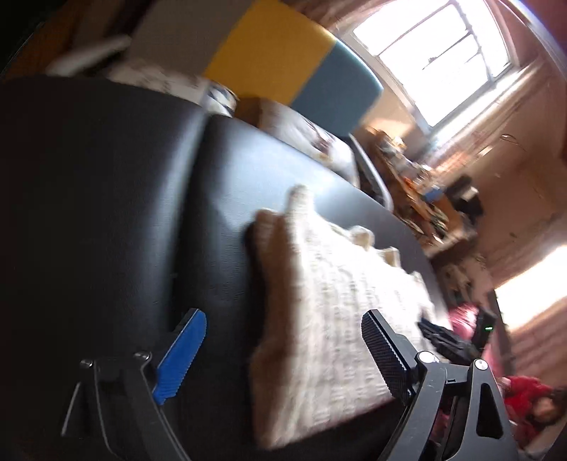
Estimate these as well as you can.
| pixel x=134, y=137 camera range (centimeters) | 22.3 |
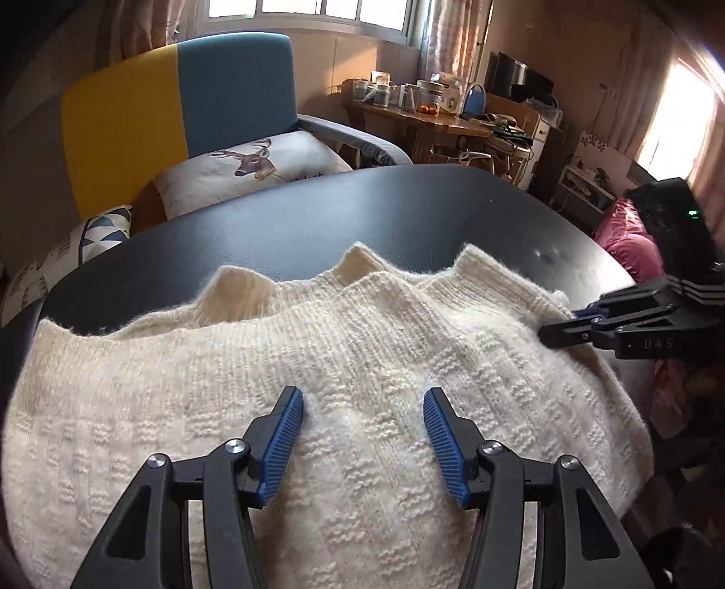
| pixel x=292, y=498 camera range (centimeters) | 9.4 |
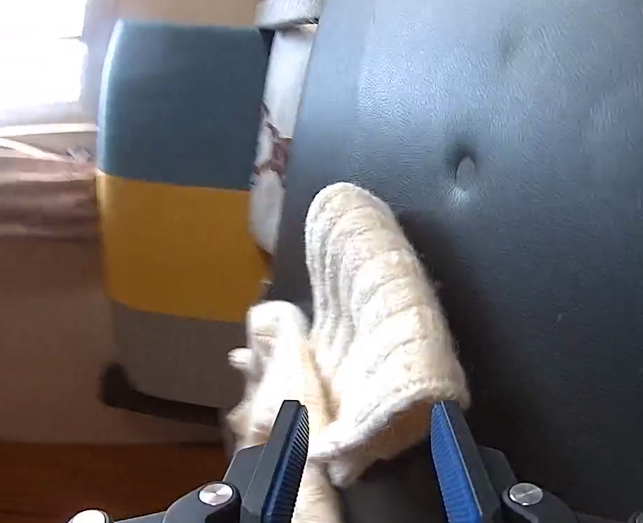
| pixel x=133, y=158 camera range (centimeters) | 97.6 |
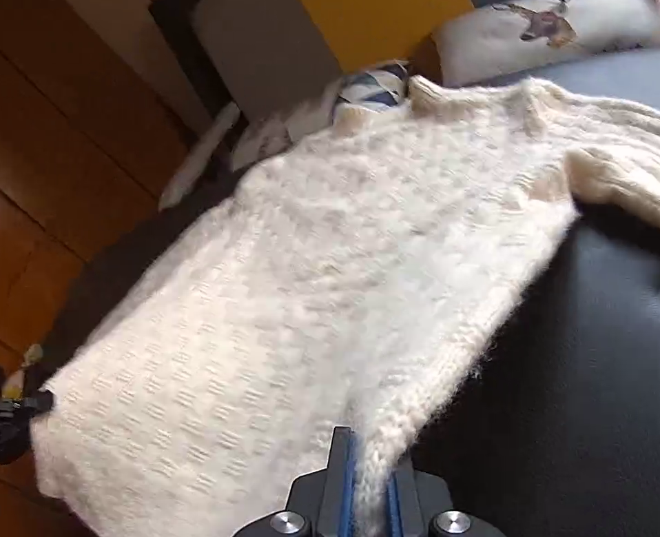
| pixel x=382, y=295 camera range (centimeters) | 30.5 |
